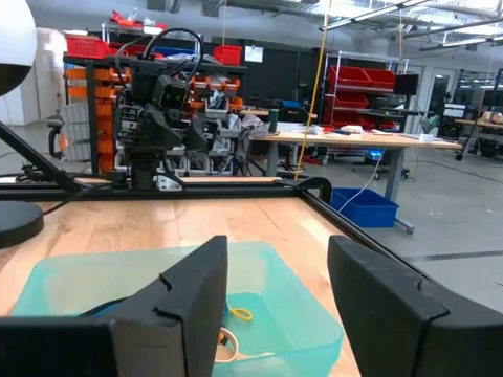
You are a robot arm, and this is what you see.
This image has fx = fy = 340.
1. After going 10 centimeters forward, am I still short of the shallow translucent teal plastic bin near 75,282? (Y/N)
Y
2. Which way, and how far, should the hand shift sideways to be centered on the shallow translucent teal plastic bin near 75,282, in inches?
7.5 inches left
